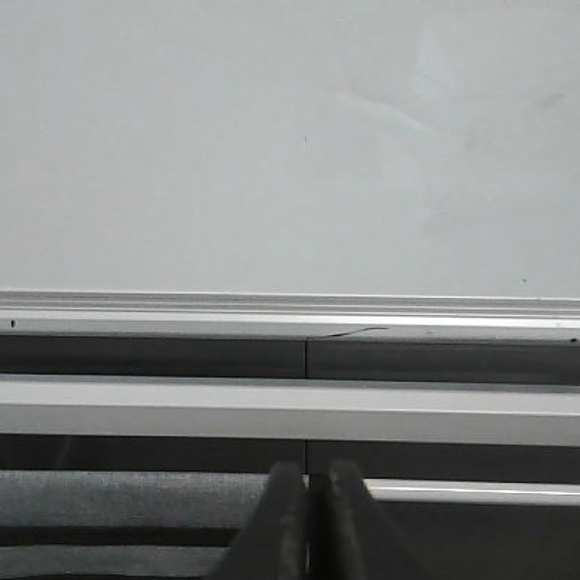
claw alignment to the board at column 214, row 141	Left 31 millimetres and up 43 millimetres.
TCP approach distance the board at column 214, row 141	145 millimetres.
